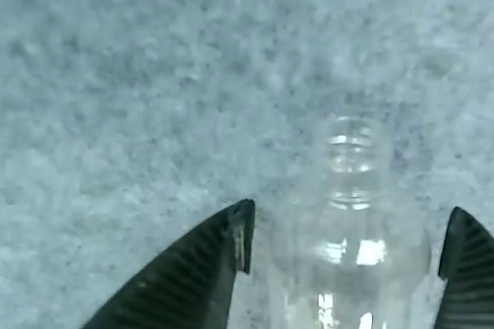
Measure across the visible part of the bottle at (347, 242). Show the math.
Real size ≈ 4.7 cm
Edges: (269, 242), (429, 242)
Apparent size = 429 - 269 = 160 px
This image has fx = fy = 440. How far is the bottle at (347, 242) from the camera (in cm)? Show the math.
Depth = focal length * real size / apparent size = 440 * 4.7 / 160 = 12.9 cm
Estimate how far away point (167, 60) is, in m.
0.115
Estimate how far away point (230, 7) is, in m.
0.108
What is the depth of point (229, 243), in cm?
11.0
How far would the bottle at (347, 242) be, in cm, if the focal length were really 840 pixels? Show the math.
Depth = focal length * real size / apparent size = 840 * 4.7 / 160 = 24.7 cm
